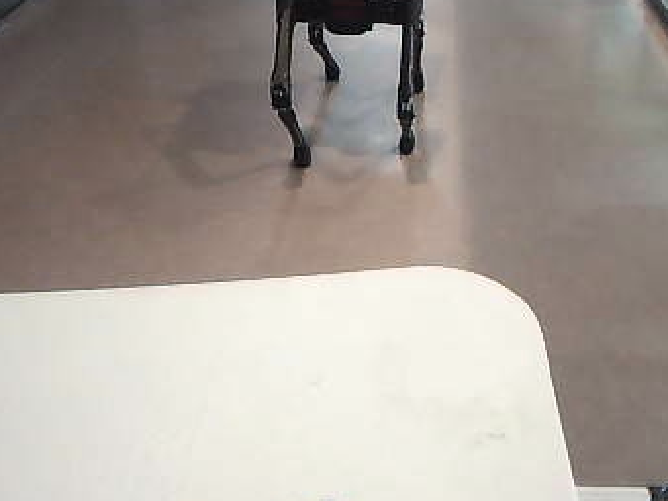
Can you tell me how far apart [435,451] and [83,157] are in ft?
6.750

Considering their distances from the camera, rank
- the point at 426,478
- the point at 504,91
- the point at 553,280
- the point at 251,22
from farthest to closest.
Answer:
the point at 251,22
the point at 504,91
the point at 553,280
the point at 426,478

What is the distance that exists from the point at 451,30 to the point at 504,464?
2.830m

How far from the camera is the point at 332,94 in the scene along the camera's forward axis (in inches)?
100.80

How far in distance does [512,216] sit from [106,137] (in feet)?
3.535

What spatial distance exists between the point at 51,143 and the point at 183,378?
2088 millimetres

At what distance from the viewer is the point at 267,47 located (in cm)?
289.6

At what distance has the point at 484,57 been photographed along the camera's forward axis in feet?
9.123

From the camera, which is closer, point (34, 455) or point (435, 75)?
point (34, 455)

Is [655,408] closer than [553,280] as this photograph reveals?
Yes

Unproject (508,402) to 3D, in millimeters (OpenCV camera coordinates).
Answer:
(67, 59, 342)

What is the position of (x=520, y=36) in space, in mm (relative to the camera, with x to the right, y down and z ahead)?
(630, -728, 2952)

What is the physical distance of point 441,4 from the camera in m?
3.247

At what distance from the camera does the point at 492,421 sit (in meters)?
0.334

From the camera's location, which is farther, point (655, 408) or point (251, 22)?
point (251, 22)

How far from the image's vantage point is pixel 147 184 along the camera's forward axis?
6.967 feet

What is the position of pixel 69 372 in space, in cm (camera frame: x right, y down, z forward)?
(-10.4, 4.8, 36.8)

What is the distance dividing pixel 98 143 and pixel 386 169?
0.743 m

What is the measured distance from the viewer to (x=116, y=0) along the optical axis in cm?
333.0

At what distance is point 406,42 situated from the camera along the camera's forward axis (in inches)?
78.91

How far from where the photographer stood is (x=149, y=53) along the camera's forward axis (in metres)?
2.861

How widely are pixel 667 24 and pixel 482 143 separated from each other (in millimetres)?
1146

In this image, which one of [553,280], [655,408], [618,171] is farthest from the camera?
[618,171]
